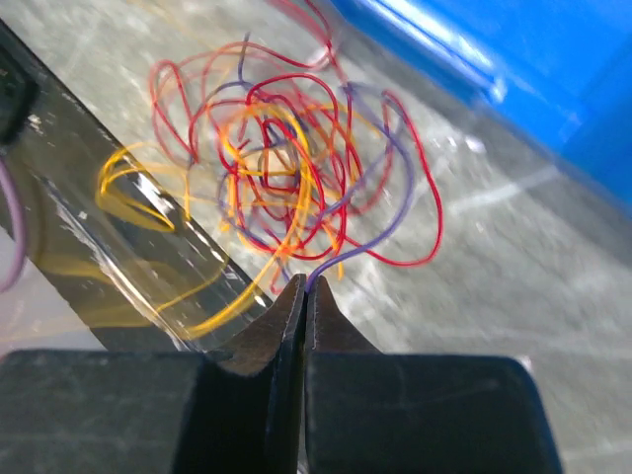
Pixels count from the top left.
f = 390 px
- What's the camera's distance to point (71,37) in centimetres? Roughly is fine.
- 25 cm.
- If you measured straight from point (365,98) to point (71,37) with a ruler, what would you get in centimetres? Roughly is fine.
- 20 cm.
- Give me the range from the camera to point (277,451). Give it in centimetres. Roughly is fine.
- 7 cm.
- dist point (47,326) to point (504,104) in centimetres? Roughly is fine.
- 33 cm.
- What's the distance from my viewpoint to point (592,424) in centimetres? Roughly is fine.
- 18 cm.
